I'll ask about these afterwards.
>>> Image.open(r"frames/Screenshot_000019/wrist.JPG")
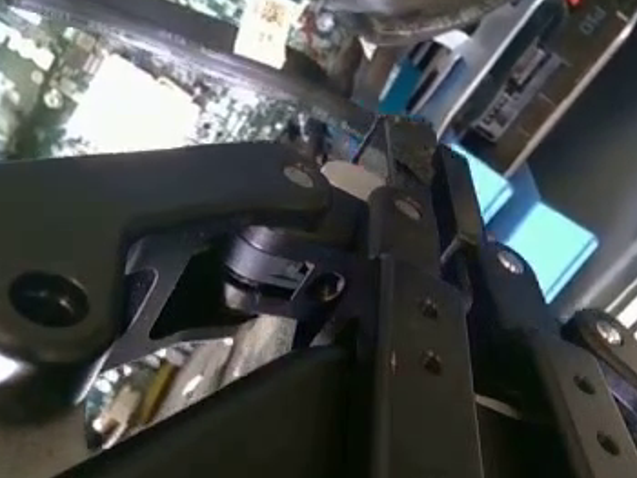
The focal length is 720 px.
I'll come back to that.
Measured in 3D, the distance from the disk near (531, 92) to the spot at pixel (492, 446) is 12.0 cm.
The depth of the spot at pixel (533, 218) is 19.3 cm.
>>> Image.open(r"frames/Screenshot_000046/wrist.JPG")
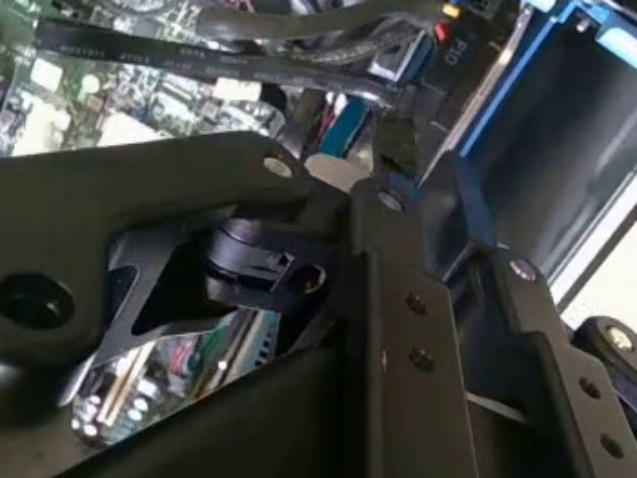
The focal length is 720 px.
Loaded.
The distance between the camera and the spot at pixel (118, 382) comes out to 42.4 cm.
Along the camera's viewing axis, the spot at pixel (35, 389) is 6.8 cm out.
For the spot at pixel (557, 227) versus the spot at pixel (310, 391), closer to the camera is the spot at pixel (310, 391).
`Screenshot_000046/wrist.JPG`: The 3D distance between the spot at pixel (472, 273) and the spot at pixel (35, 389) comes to 7.4 cm.
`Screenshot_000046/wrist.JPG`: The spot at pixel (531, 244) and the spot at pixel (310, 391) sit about 17.3 cm from each other.
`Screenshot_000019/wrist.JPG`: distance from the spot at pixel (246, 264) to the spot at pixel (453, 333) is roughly 3.2 cm
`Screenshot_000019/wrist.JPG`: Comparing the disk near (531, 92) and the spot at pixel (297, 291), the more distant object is the disk near (531, 92).
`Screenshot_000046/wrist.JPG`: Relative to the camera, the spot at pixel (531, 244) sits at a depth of 23.8 cm.
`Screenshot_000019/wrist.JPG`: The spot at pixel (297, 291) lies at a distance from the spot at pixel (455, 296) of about 2.4 cm.
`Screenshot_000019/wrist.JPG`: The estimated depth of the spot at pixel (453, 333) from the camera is 8.9 cm.
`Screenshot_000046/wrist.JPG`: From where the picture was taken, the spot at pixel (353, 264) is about 10.2 cm away.
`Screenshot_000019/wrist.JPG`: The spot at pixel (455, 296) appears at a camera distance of 9.6 cm.
